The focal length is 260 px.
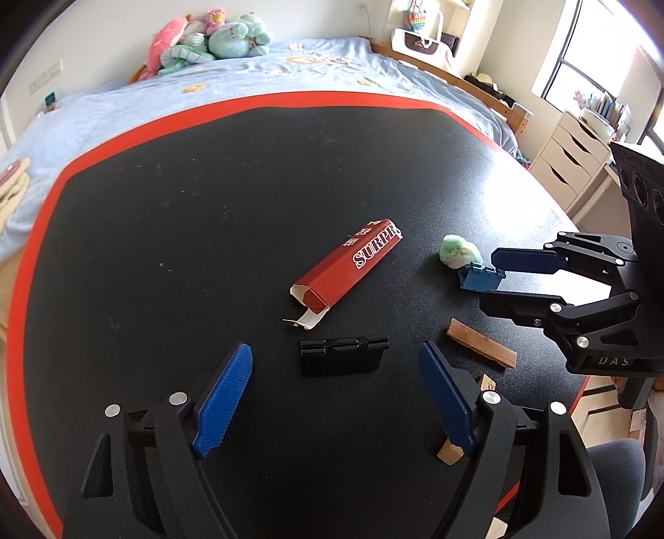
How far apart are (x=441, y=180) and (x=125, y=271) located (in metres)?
0.29

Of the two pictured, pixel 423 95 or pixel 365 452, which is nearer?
pixel 365 452

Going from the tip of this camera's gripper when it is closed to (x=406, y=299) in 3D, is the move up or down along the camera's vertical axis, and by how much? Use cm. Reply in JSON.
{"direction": "up", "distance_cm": 2.4}

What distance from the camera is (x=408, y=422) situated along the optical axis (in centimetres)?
11.4

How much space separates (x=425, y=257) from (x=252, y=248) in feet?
0.39

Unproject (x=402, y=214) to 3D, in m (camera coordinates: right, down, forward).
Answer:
(0.053, -0.052, 0.192)

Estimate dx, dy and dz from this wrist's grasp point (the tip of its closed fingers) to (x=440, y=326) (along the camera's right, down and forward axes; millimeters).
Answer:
(65, -7, 15)

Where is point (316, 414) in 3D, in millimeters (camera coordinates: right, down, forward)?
(-9, 64, 111)

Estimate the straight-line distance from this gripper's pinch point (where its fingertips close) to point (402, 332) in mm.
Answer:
40

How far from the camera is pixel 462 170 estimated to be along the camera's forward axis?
10.15 inches

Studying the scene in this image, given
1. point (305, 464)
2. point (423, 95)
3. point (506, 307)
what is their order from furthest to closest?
point (423, 95) > point (506, 307) > point (305, 464)

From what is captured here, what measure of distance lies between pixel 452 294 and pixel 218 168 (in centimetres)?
21.4

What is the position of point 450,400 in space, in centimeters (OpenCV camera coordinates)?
(4.1, 4.2, 7.7)

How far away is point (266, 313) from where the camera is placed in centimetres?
13.5

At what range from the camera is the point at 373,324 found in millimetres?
141

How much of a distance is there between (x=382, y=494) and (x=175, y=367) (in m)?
0.12

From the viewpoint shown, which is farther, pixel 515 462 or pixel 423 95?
pixel 423 95

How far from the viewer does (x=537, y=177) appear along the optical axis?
102.6cm

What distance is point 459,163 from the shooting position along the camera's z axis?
0.869ft

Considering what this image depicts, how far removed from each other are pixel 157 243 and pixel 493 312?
0.733 ft

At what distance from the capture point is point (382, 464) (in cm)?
10.1

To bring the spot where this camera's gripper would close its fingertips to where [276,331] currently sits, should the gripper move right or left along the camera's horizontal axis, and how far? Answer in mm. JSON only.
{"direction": "left", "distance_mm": 31}

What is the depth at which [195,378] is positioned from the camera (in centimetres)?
10.9

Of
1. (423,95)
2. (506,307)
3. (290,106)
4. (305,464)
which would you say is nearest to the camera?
(305,464)

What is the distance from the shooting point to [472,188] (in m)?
0.24

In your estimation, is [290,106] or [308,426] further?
[290,106]

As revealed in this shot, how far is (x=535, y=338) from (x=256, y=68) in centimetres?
98.9
